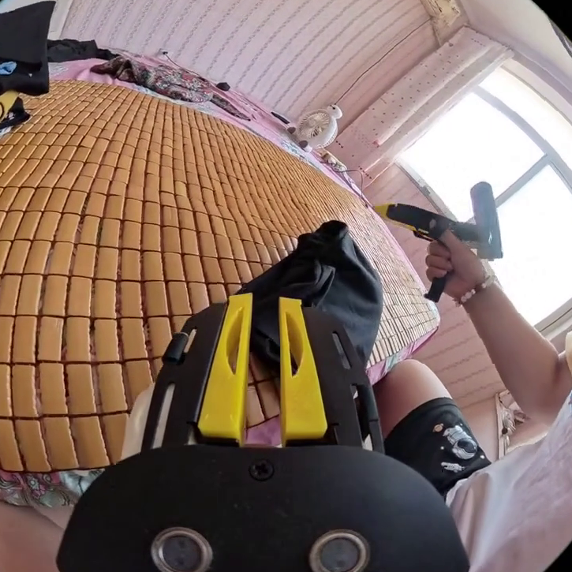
(1) Given pixel (316, 113) and pixel (106, 132), return the one closer to the camera.
Solution: Going with pixel (106, 132).
(2) In the actual world, pixel (106, 132) is how far from pixel (423, 390)? Roughly is fine.
Solution: Just about 0.84 m.
(3) How far away from the viewer does pixel (122, 272) sit? Roughly is fine.
Solution: Roughly 0.20 m from the viewpoint.
(4) Pixel (423, 390) — depth? Roughly is fine.
Solution: Its depth is about 0.41 m.
(5) From this vantage point, how far off is pixel (280, 253)? Roughly is fine.
Solution: Maybe 0.41 m.
(6) how far apart pixel (316, 113) and pixel (233, 233)
Roughly is fine.
Solution: I'd say 1.29 m.
